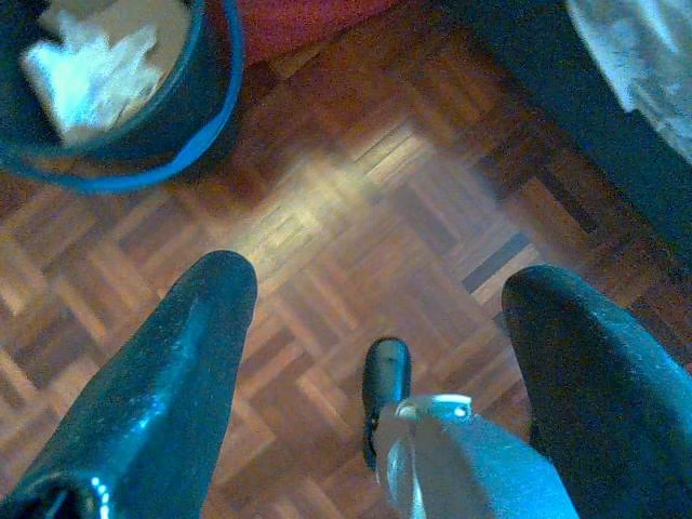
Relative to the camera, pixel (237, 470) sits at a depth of 0.651 meters.
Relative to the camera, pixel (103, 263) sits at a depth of 0.678 meters.
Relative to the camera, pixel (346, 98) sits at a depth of 0.685 meters.
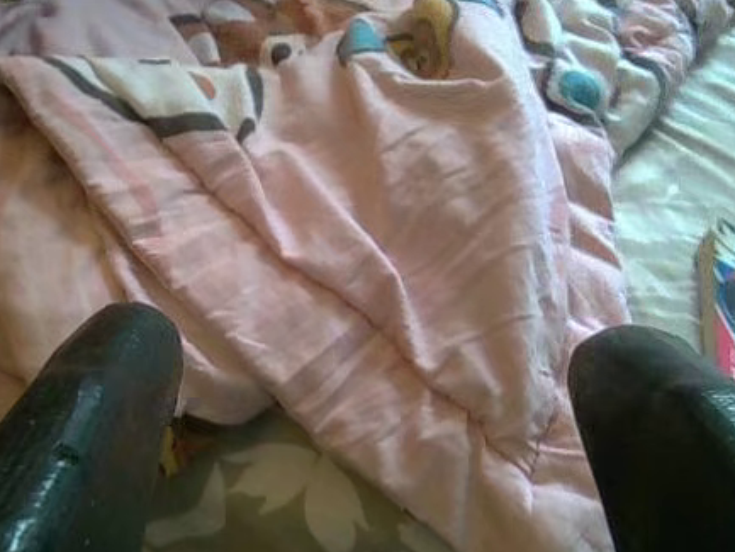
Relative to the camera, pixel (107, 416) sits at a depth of 0.069 meters.
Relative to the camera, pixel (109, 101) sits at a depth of 0.340 meters.
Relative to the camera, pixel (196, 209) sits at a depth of 0.331 meters.
